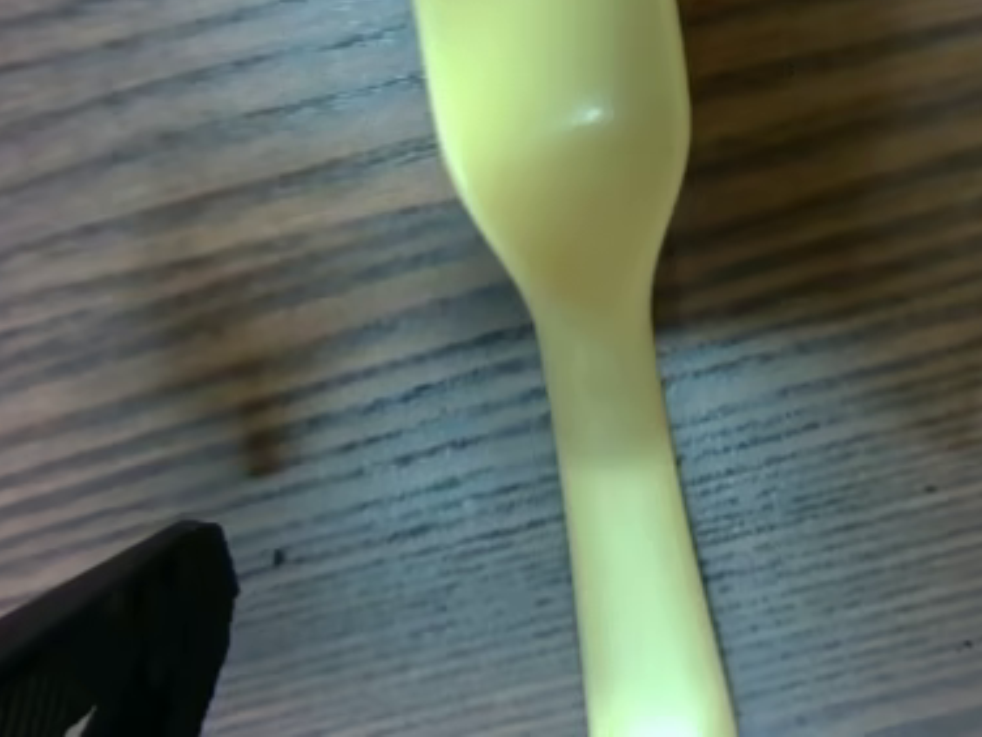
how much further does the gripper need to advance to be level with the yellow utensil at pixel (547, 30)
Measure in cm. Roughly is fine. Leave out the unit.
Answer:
1
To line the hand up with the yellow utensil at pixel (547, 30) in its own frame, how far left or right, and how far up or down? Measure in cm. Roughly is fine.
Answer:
left 1; up 6
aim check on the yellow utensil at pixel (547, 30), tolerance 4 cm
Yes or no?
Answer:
No.
